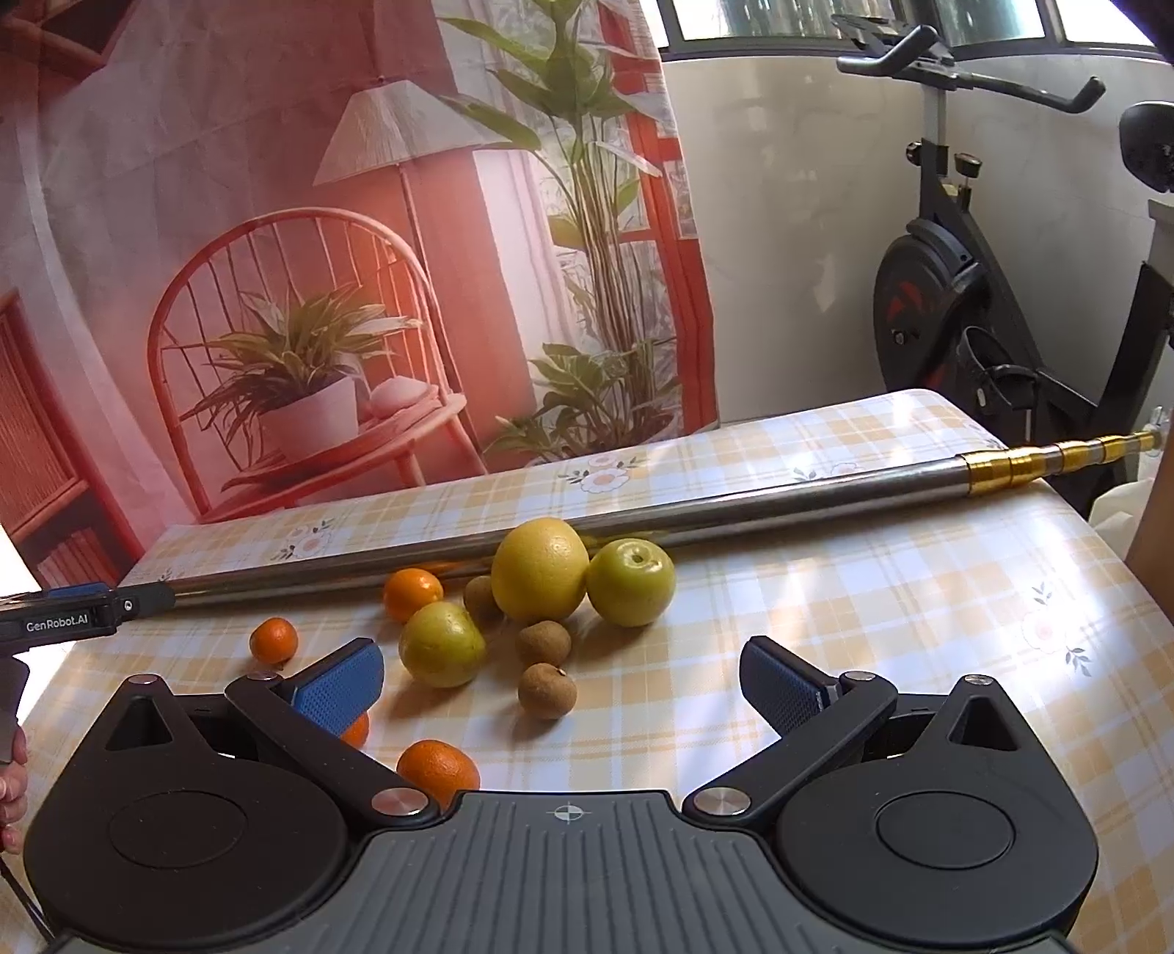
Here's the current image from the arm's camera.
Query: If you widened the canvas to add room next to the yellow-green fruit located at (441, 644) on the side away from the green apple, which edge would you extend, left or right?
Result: Left
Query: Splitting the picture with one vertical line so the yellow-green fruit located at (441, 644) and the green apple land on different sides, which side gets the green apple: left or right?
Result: Right
